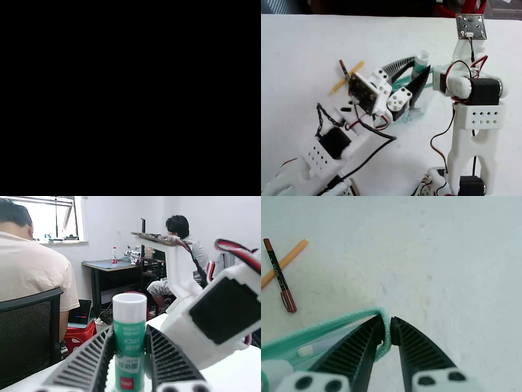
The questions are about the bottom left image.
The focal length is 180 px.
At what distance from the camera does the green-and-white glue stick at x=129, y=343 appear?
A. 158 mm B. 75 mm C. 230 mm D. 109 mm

D

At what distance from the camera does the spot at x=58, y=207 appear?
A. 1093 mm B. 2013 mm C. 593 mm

B

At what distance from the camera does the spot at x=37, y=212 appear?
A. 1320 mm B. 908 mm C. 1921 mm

C

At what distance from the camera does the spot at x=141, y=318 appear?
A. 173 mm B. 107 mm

B

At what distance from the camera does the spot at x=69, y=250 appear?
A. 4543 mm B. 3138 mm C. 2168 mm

C

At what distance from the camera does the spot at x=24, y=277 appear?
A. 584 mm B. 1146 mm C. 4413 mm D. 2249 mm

A

